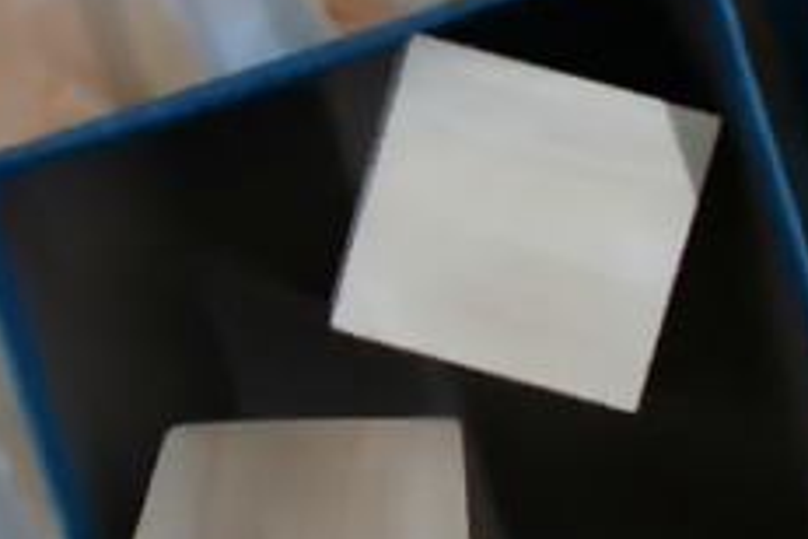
Question: How far does the camera sit from the square block at (533, 180)?
A: 0.65 m
B: 0.29 m
C: 0.43 m
Answer: B

Question: How wide does the square block at (533, 180) measure?
A: 0.18 m
B: 0.10 m
C: 0.06 m
D: 0.03 m
Answer: C

